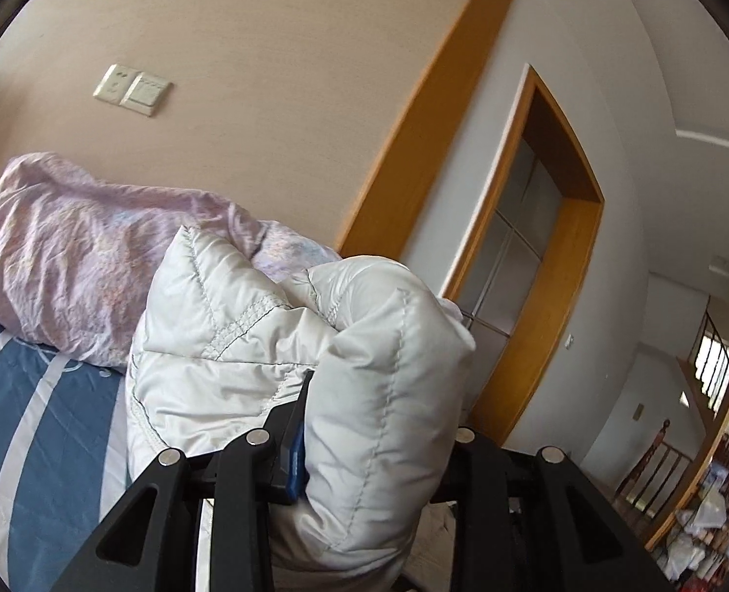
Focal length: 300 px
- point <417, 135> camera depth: 68.0 centimetres
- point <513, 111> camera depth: 79.3 centimetres
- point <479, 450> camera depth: 7.0 centimetres
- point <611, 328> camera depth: 197.8 centimetres
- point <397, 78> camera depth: 62.3 centimetres
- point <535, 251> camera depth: 149.4 centimetres
